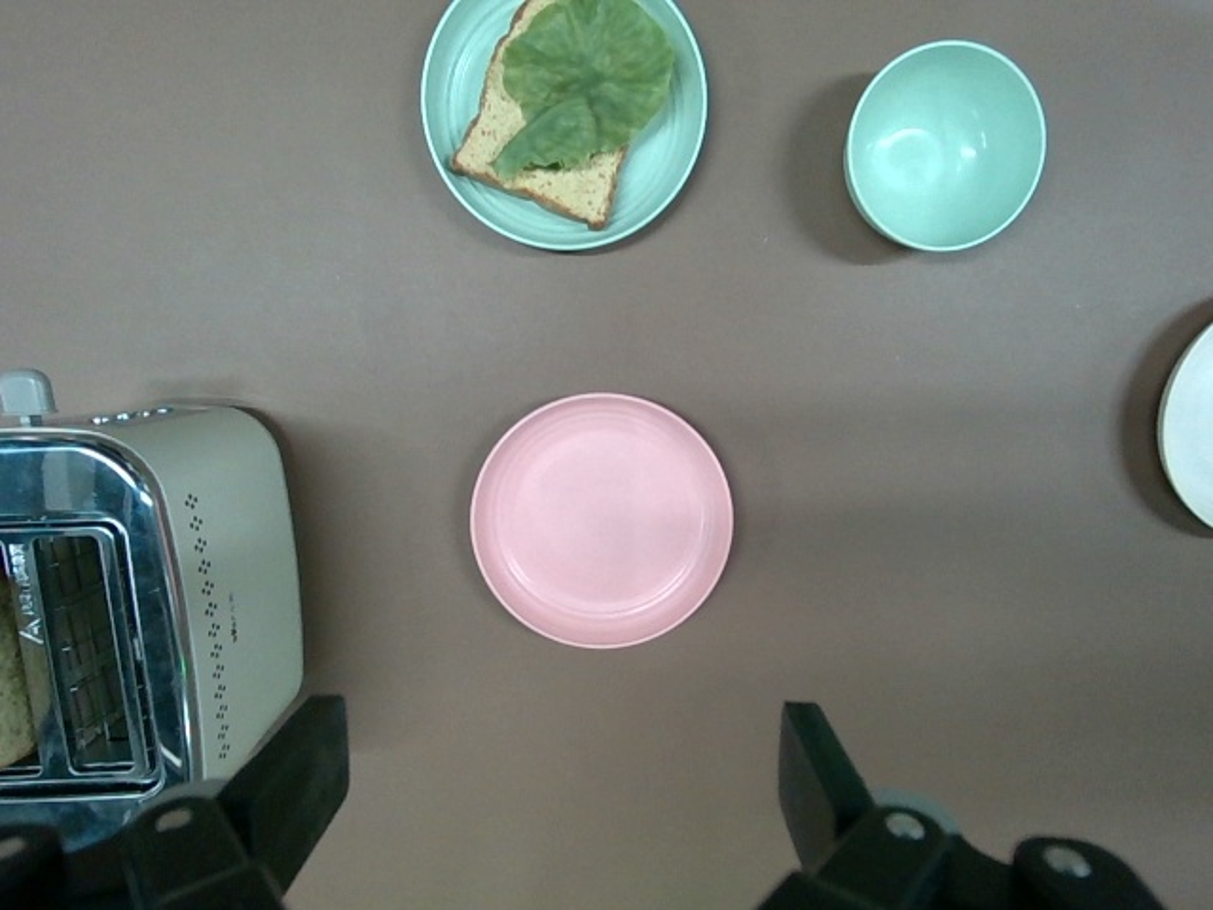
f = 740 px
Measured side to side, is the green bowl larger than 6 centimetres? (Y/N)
Y.

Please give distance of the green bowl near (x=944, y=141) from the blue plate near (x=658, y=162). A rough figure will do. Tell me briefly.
About 21 centimetres, straight-line.

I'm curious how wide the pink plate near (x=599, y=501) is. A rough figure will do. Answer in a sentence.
That'd be about 20 centimetres.

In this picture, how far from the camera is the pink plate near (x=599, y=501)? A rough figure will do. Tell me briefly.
Roughly 57 centimetres.

